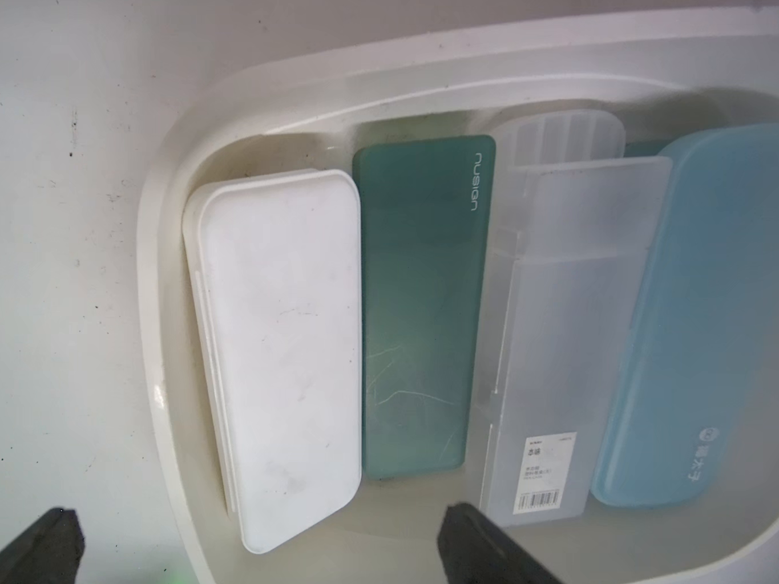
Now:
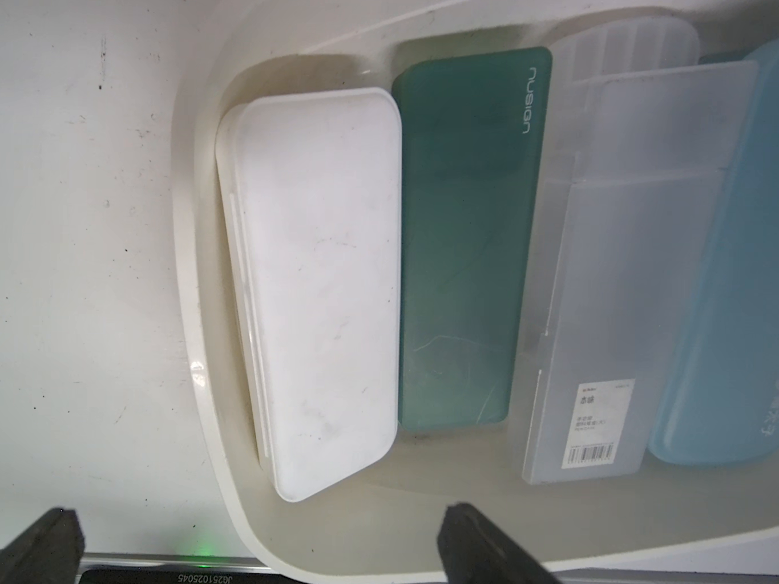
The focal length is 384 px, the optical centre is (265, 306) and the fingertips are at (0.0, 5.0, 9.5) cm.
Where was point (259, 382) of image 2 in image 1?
[225, 445]
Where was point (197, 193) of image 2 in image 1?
[163, 266]
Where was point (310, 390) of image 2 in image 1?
[275, 449]
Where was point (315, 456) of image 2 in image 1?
[280, 509]
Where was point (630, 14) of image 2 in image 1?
[565, 106]
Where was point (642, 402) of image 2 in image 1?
[584, 452]
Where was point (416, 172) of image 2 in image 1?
[374, 242]
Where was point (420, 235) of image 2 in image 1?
[380, 299]
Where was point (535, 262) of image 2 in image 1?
[485, 324]
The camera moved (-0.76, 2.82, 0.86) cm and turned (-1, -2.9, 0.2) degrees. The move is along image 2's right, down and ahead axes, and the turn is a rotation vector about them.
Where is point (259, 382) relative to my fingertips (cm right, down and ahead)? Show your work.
Same point in image 1: (225, 445)
Lens distortion: small, but non-square pixels can throw off triangulation
Depth by eye ~ 20.3 cm
Right of the camera ~ -0.4 cm
Down from the camera ~ 3.7 cm
From the fingertips = (right, down, depth) - fingertips = (-0.4, 3.7, 20.3) - (0.0, 5.0, 9.5) = (-0.4, -1.3, 10.8) cm
Between the fingers? no
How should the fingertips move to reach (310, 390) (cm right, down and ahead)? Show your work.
Same point in image 1: (275, 449)
Lens distortion: small, but non-square pixels can throw off triangulation
Depth by eye ~ 20.6 cm
Right of the camera ~ 2.4 cm
Down from the camera ~ 4.2 cm
From the fingertips = (right, down, depth) - fingertips = (2.4, 4.2, 20.6) - (0.0, 5.0, 9.5) = (2.4, -0.8, 11.1) cm
Between the fingers? no
